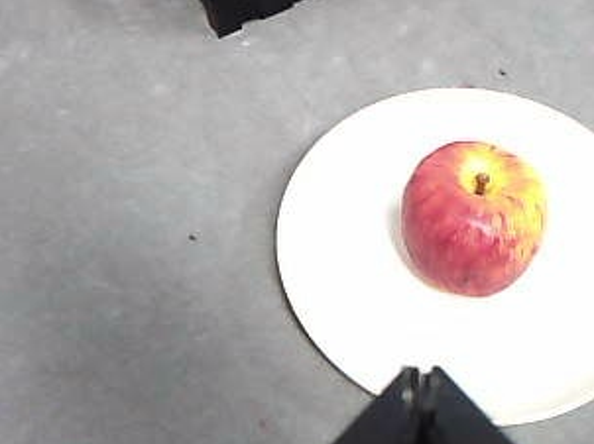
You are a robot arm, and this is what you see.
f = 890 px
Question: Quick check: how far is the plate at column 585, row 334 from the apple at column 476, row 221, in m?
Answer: Just about 0.084 metres.

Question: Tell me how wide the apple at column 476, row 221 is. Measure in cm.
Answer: I'd estimate 7.4 centimetres.

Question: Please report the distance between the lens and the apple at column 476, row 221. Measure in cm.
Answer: It's about 43.2 centimetres away.

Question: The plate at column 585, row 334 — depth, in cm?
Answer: That's 45.4 centimetres.

